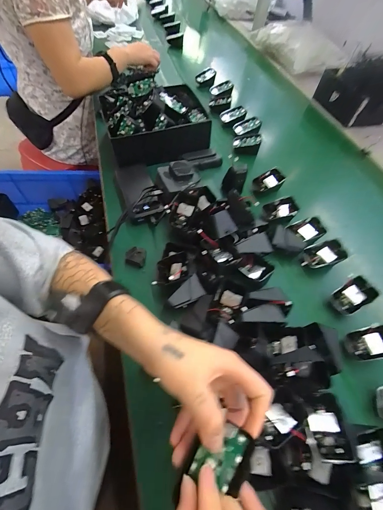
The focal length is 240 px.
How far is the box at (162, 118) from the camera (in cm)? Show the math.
Opposite edges: (102, 117), (209, 118)
Physical size ≈ 25.2 cm
Apparent size = √((209 - 102)² + (118 - 117)²) = 107 px
Distance = focal length × physical size / apparent size = 240 × 25.2 / 107 = 56.5 cm
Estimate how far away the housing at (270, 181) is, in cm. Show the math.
Opposite edges: (252, 190), (283, 174)
Physical size ≈ 7.9 cm
Apparent size = √((283 - 252)² + (190 - 174)²) = 35 px
Distance = focal length × physical size / apparent size = 240 × 7.9 / 35 = 54.2 cm
